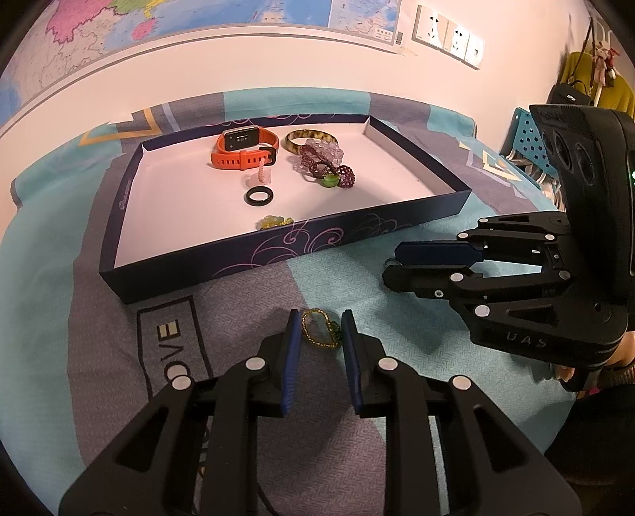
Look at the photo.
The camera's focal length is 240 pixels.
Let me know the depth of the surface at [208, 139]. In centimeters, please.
23
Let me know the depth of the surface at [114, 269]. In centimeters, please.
10
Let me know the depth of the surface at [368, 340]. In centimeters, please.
10
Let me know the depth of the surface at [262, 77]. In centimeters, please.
29
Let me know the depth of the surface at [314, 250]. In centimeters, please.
16
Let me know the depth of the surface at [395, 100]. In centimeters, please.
39
